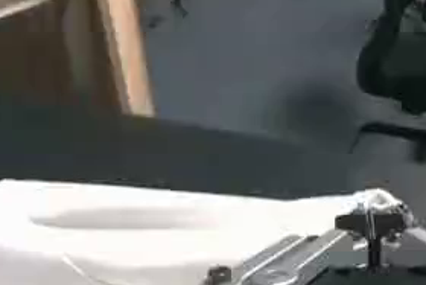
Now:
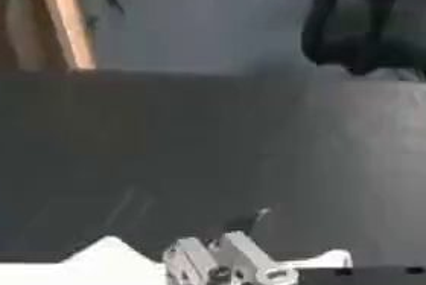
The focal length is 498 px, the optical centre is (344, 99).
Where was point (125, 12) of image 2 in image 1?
[187, 16]
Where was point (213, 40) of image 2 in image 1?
[269, 53]
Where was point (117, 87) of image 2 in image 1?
[141, 143]
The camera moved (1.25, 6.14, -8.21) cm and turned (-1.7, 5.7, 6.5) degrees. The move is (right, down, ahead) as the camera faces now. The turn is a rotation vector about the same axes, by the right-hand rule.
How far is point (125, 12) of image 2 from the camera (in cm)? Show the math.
Same point in image 1: (187, 16)
Lens distortion: small
Corrected for the turn = (187, 16) rotated by (1.7, -5.7, -6.5) degrees = (120, 19)
Parallax in y = 19 - 12 = 7 px, too small to triangulate
Depth ~ 334.5 cm
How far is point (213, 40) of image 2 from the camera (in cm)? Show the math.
Same point in image 1: (269, 53)
Lens distortion: small
Corrected for the turn = (269, 53) rotated by (1.7, -5.7, -6.5) degrees = (211, 49)
Parallax in y = 49 - 40 = 9 px, too small to triangulate
Depth ~ 293.2 cm
